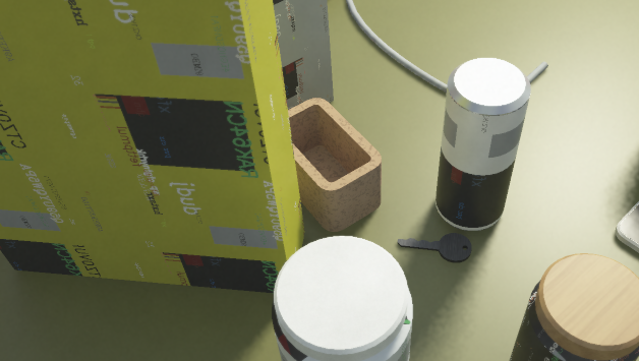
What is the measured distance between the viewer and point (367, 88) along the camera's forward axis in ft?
2.10

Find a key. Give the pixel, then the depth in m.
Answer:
(444, 246), 0.524 m

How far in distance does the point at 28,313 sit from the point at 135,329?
8.3 cm

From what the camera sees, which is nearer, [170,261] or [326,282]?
[326,282]

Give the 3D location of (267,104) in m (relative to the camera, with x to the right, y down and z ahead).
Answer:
(-0.028, -0.042, 0.380)

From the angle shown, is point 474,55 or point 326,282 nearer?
point 326,282

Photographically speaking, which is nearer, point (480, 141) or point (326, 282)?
point (326, 282)

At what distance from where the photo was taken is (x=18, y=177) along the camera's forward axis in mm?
441

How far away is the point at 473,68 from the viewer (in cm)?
45.5

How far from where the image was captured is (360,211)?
54.1cm

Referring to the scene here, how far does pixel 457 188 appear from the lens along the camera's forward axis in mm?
499

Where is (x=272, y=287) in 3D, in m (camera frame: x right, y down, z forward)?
(-0.034, 0.077, 0.505)

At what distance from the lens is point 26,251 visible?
51.4 centimetres

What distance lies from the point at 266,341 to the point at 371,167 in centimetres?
14.5

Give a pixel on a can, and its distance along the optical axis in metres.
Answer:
(479,141), 0.453 metres

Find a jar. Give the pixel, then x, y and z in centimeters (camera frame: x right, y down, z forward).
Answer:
[343,324], at (1.3, 7.7, 37.6)

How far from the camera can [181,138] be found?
0.39m

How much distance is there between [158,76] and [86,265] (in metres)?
0.22

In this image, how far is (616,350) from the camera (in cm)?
34.6

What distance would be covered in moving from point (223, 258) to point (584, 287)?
23.6cm
